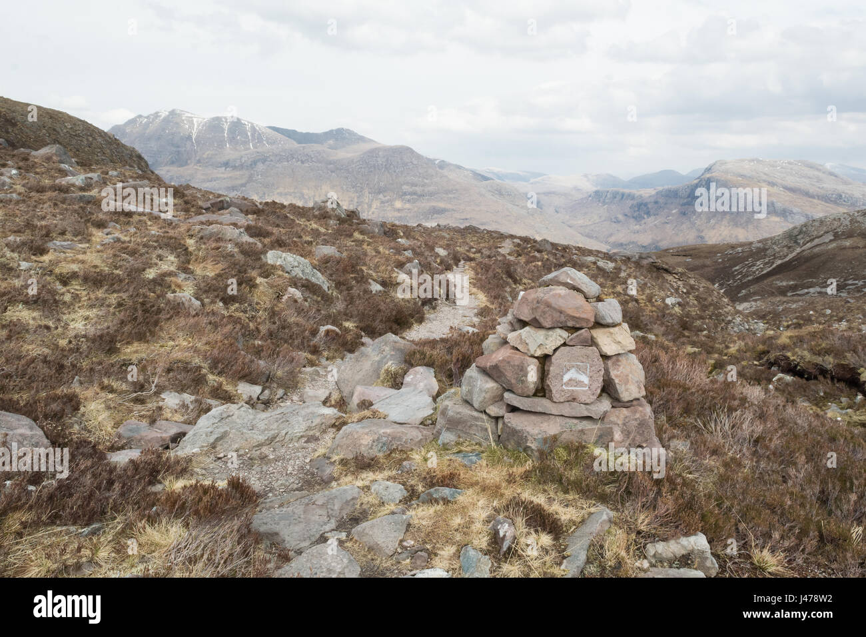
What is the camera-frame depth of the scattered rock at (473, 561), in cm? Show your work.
Edge pixels: (469, 545), (469, 577)
Actual span parallel to the image plane: about 30.4 cm
Span in the image = 577 - 545 = 32 px
Focal length: about 420 px
Distance = focal length * actual span / span in the image = 420 * 30.4 / 32 = 399.0 cm
